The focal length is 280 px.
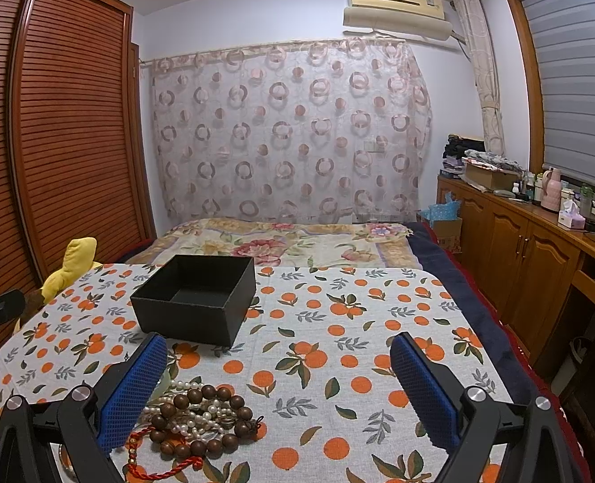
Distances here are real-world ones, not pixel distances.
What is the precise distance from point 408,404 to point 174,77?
254.5 centimetres

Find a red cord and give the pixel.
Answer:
[154, 476]

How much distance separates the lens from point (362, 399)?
0.22 meters

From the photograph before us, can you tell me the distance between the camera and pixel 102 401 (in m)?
0.06

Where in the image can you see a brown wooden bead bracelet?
[209,423]

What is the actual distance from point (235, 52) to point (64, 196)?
177.0cm

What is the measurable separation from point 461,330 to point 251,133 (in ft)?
6.86

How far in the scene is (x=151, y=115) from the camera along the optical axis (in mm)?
1980

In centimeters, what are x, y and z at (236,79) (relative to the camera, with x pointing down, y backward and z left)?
(-131.8, -189.9, 46.5)

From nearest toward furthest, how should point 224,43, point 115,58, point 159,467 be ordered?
point 159,467 → point 115,58 → point 224,43

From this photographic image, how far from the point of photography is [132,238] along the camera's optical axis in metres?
1.25

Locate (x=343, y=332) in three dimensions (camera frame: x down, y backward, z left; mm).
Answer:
(109, -314, -57)

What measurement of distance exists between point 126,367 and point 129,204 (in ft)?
4.67

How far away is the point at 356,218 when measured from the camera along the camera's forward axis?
2266 millimetres

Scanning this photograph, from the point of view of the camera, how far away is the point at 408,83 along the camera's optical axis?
182.5 centimetres

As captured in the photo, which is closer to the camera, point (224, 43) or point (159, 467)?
point (159, 467)

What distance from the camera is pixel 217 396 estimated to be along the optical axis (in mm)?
210

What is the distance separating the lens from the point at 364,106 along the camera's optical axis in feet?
6.37

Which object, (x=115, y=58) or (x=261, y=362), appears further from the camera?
(x=115, y=58)
